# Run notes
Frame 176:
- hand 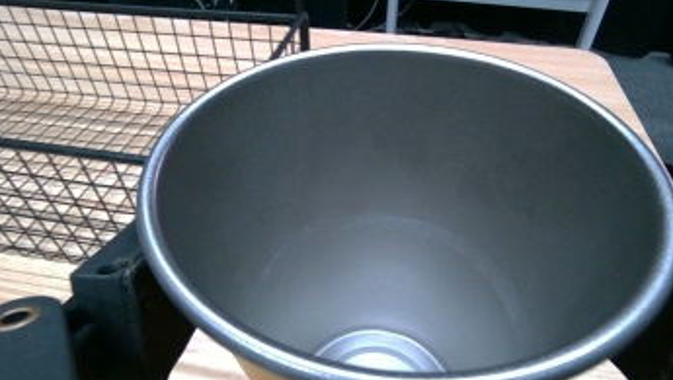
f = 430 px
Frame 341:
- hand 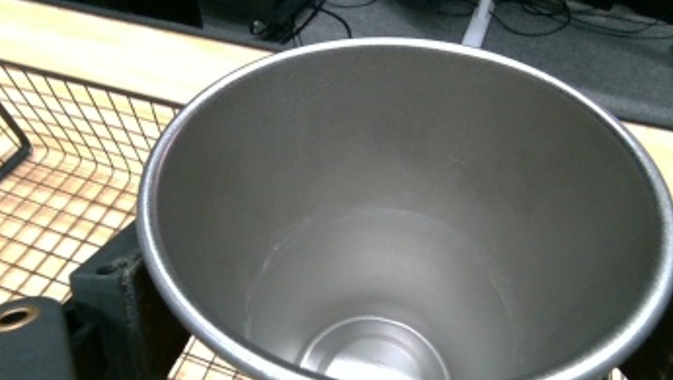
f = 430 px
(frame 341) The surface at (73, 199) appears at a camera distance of twenty-six centimetres.
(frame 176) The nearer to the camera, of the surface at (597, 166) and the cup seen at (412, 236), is the surface at (597, 166).
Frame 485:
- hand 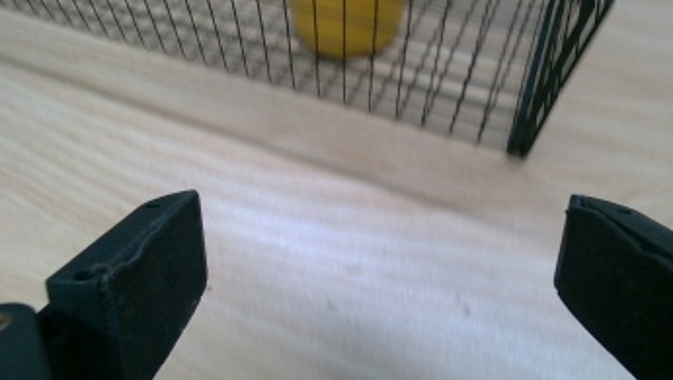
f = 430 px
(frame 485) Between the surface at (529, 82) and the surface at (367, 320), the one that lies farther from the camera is the surface at (529, 82).
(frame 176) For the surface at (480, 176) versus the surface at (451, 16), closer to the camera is the surface at (480, 176).
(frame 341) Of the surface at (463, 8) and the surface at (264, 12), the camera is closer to the surface at (264, 12).
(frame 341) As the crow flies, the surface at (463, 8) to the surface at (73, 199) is one hundred seventy centimetres.
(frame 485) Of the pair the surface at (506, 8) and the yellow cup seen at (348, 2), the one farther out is the surface at (506, 8).
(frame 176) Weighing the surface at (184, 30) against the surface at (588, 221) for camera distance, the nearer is the surface at (588, 221).
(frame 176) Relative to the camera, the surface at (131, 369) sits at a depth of seven centimetres.
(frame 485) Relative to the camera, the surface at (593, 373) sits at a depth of thirteen centimetres.
